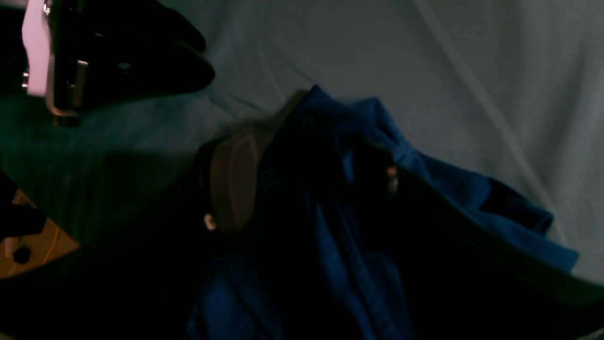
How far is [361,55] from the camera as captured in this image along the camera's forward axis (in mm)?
207

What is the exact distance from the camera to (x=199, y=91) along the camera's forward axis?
0.732 ft

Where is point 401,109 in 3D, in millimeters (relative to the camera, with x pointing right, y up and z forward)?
(75, 46, 195)

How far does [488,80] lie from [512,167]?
0.07 m

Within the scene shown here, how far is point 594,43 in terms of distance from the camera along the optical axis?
0.598ft

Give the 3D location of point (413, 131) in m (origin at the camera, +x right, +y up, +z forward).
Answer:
(0.082, 0.029, 0.192)

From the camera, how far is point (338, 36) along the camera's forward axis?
0.698 ft

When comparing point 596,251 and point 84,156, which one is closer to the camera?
point 596,251

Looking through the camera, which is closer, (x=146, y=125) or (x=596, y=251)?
(x=596, y=251)

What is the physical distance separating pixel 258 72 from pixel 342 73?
70mm

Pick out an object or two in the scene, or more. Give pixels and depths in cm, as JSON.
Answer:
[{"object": "t-shirt", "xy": [424, 189], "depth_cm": 7.5}]

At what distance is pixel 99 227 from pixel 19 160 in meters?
0.11

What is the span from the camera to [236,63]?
0.22 metres

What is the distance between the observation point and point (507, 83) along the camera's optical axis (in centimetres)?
18.7

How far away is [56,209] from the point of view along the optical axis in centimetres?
22.3

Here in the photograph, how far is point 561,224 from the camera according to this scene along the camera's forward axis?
0.17m

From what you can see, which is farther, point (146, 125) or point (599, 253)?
point (146, 125)

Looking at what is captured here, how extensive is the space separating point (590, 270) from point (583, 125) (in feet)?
0.32
